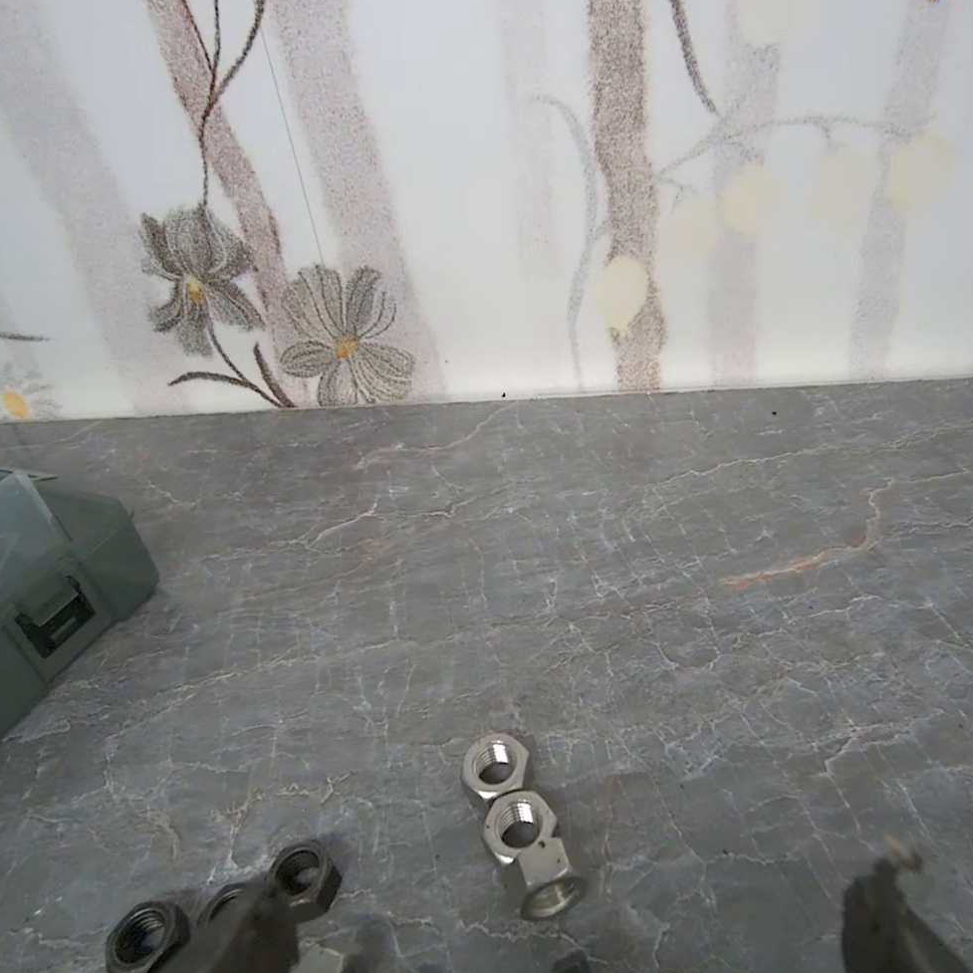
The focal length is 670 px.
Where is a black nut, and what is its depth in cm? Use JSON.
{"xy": [304, 870], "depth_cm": 24.0}
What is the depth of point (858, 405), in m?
0.427
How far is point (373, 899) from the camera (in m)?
0.232
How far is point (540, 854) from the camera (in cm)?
21.4
